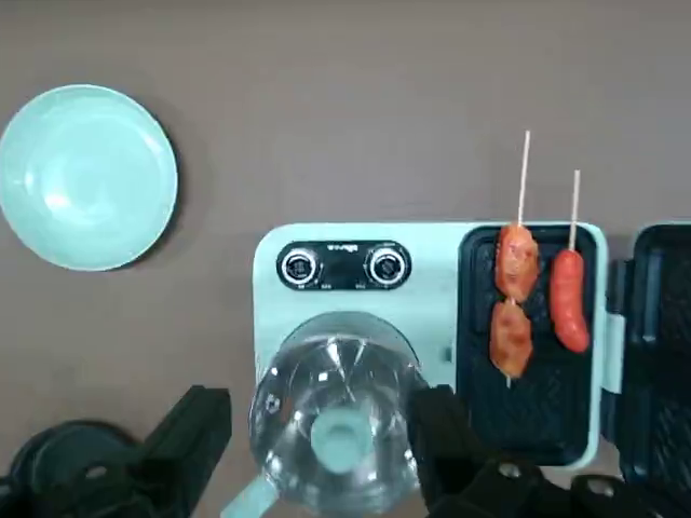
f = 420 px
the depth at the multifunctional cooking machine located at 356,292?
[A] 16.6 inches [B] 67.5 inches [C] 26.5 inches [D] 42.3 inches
A
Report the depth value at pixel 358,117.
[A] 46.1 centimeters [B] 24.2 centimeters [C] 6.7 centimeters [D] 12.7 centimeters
A
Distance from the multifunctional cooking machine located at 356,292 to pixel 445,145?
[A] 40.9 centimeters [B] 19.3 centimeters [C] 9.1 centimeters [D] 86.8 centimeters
B
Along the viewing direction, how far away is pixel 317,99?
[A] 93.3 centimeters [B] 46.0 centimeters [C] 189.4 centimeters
B
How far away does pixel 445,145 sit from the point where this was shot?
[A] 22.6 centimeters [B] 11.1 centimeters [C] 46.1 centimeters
C
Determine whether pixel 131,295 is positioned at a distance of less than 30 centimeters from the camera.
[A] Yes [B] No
B
